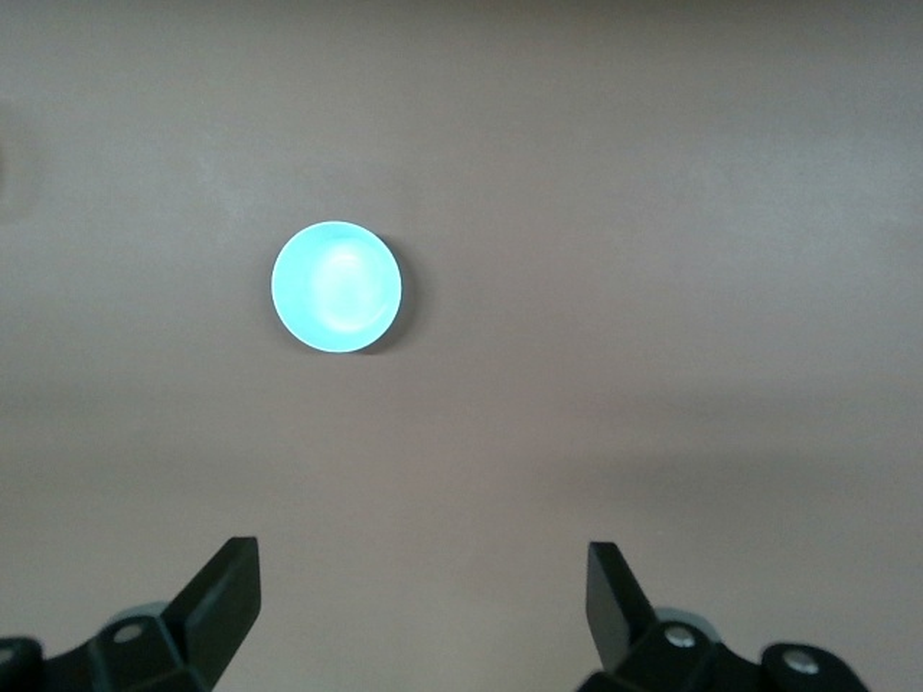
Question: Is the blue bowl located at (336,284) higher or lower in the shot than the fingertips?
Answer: In the shot, the blue bowl located at (336,284) appears higher than the fingertips.

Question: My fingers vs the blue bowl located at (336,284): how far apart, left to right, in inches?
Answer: For the blue bowl located at (336,284): 4.4 inches left.

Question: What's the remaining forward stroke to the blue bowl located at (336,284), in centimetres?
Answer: Around 40.1 centimetres forward.

